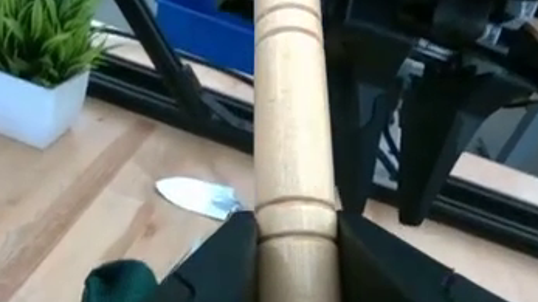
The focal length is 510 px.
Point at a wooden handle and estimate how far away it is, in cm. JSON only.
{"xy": [295, 175], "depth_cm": 10.3}
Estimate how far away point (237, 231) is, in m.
0.093
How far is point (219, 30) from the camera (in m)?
2.075
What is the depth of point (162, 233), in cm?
39.7
